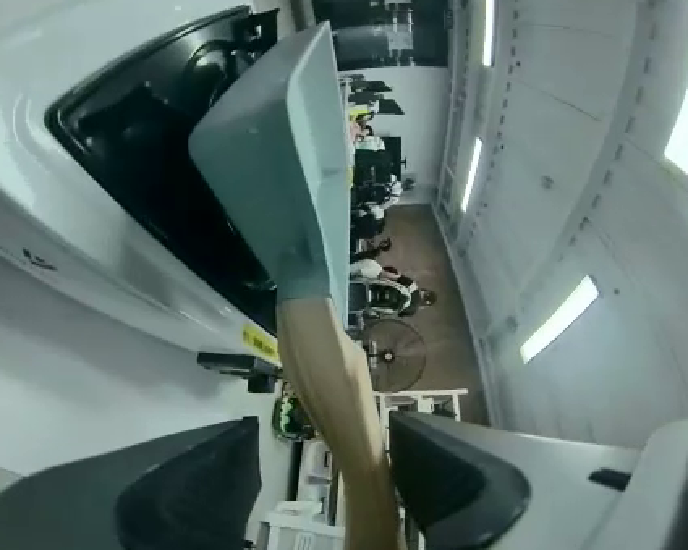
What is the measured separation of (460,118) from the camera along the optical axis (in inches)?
142.77

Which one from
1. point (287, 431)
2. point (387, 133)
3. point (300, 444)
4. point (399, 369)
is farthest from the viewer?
point (387, 133)

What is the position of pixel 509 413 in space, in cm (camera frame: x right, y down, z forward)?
(217.0, 173.7, 258.6)

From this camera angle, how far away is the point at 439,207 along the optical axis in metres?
4.865

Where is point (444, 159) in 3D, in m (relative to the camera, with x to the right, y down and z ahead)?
(1.909, -2.188, 4.296)

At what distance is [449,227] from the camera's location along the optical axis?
469.9 centimetres

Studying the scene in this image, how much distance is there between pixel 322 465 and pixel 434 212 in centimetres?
472.0

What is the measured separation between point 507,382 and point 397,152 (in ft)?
13.253

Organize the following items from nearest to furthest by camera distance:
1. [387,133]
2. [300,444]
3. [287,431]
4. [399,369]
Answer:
1. [287,431]
2. [300,444]
3. [399,369]
4. [387,133]

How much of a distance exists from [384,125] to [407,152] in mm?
674

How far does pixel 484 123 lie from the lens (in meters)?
2.792

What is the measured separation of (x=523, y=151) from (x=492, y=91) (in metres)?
0.874

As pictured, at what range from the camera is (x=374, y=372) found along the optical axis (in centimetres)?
308.7

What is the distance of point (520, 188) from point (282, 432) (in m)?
3.618

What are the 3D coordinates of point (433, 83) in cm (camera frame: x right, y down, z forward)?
(156.1, -326.3, 351.8)

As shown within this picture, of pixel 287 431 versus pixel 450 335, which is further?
pixel 450 335

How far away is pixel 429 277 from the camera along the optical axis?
13.210ft

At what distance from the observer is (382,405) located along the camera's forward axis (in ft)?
7.827

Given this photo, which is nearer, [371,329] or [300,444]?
[300,444]

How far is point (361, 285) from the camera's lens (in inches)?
93.96

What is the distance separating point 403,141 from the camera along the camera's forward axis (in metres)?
4.220

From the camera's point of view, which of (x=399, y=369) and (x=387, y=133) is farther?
(x=387, y=133)

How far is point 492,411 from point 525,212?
243.3 cm
